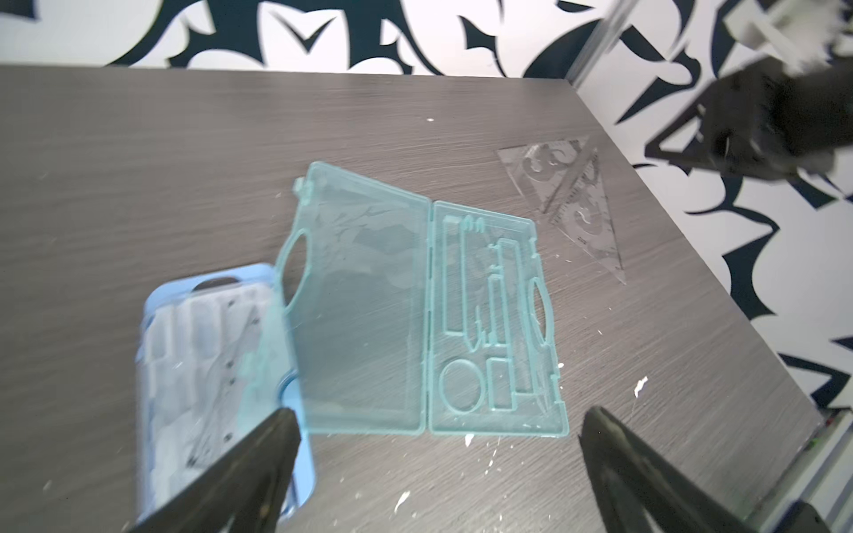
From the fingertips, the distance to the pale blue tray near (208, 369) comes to 226 mm.
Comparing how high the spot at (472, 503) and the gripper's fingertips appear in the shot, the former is lower.
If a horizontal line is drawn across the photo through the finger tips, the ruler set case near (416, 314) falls above it.
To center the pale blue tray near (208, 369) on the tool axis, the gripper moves 176 mm to the left and 91 mm down.
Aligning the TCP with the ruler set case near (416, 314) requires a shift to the left.
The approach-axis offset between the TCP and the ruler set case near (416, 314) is 208 mm.
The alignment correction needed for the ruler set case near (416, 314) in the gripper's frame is 16 mm to the left and 113 mm down.
